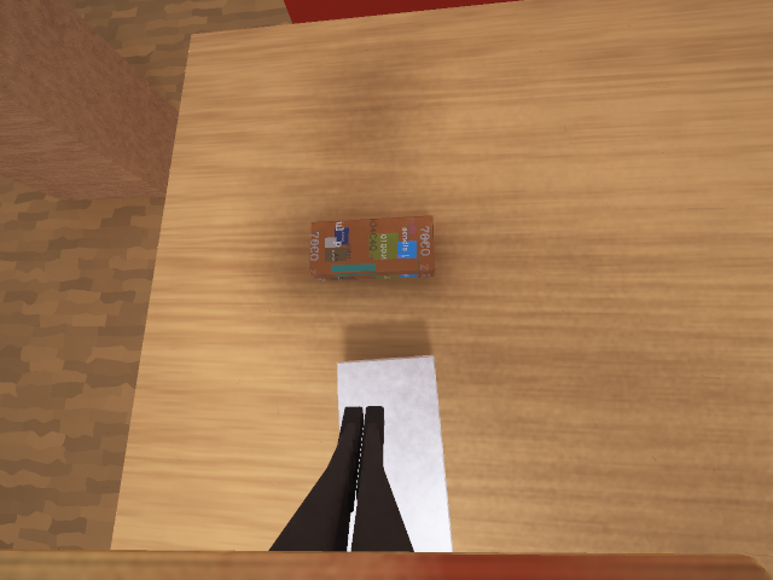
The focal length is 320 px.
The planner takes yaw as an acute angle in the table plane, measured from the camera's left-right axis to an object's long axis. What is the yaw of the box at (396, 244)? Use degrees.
1 degree.
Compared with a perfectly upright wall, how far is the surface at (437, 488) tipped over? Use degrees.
90 degrees.
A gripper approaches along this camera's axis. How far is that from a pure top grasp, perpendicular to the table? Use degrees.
13 degrees.
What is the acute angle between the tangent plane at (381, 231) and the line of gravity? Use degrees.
90 degrees.
